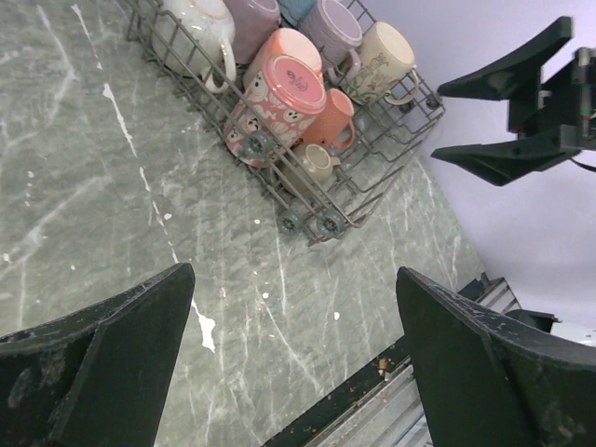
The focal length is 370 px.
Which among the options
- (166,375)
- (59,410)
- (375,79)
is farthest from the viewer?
(375,79)

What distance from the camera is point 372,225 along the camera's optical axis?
594mm

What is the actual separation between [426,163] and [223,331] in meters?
0.59

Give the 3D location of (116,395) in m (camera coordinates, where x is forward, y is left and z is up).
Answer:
(0.089, 0.044, -0.042)

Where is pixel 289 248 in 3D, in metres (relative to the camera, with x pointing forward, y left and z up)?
(0.476, 0.010, -0.029)

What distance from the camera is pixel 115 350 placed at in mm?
86

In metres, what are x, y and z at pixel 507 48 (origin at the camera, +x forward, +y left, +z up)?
(0.675, -0.395, 0.332)

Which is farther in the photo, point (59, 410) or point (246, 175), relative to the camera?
point (246, 175)

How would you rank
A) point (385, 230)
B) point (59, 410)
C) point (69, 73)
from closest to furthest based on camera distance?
point (59, 410), point (69, 73), point (385, 230)

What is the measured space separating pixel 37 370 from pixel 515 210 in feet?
2.70

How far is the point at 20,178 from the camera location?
1.083 feet

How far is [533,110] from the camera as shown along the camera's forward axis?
327 millimetres

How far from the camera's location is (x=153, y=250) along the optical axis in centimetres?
37.4

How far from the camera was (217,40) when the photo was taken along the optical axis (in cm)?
43.4

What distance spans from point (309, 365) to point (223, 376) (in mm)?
108

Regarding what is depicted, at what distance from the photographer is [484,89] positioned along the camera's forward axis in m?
0.37

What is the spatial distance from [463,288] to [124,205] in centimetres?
59.5

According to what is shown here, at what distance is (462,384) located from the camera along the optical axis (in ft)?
0.31

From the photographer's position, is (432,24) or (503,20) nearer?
(503,20)

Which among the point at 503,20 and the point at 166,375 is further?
the point at 503,20

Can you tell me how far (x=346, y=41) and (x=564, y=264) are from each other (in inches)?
22.78

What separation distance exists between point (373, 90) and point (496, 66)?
342 mm

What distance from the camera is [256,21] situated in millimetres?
490
